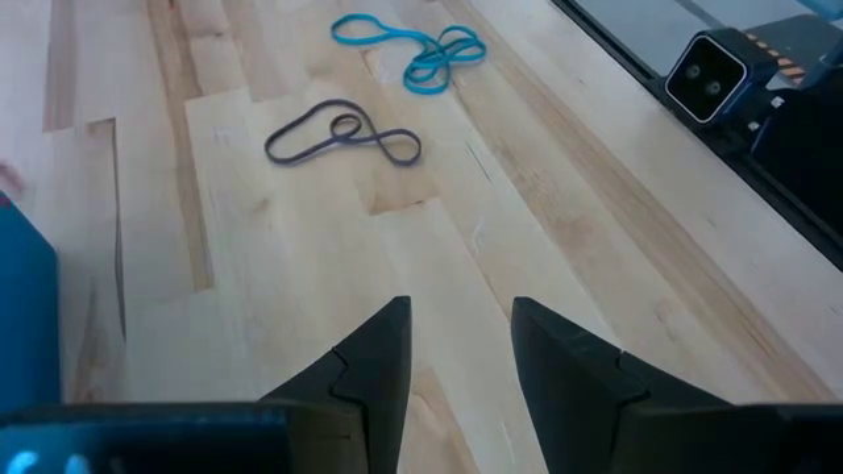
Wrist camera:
How far do I need to slide sideways to line up with the teal bin near (30, 373)? I need it in centimeters. Roughly is fine. Probably 17 cm left.
How far in front of the end effector tip, along its axis, is the teal bin near (30, 373)? I need it in centimeters. Roughly is fine. 4 cm in the pointing direction.
